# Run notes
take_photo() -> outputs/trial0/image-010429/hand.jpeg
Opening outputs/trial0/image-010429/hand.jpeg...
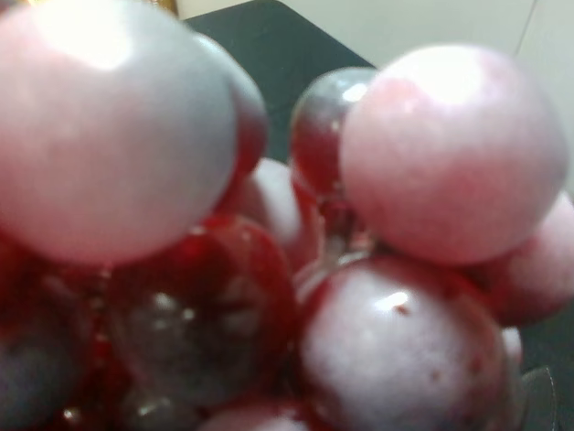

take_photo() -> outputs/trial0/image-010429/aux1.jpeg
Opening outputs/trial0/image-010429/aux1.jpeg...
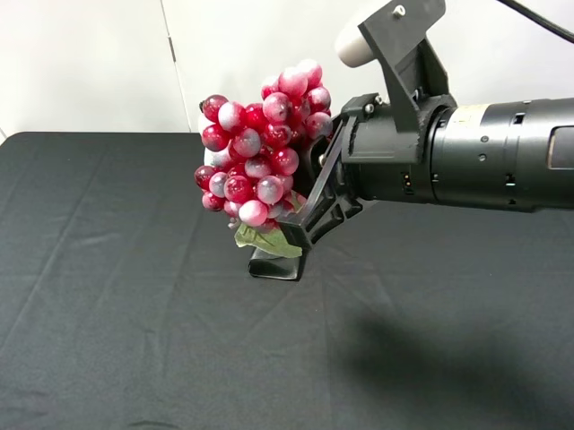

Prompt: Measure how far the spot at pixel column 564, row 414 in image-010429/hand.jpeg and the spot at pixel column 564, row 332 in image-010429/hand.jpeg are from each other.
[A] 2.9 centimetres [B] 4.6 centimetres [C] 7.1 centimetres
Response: [C] 7.1 centimetres

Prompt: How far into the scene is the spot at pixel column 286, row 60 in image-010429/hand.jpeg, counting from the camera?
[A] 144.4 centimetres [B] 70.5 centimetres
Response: [B] 70.5 centimetres

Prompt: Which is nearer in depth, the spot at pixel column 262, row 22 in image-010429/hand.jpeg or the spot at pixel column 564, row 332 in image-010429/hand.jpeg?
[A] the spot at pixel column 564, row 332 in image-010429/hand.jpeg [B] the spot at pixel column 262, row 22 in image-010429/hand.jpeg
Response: [A] the spot at pixel column 564, row 332 in image-010429/hand.jpeg

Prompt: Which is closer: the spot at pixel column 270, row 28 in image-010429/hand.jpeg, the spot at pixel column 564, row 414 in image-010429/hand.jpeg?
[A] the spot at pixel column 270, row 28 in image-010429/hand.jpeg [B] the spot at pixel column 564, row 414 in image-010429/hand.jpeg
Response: [B] the spot at pixel column 564, row 414 in image-010429/hand.jpeg

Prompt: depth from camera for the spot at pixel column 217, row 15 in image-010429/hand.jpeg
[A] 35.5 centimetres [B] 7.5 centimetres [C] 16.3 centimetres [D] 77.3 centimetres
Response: [D] 77.3 centimetres

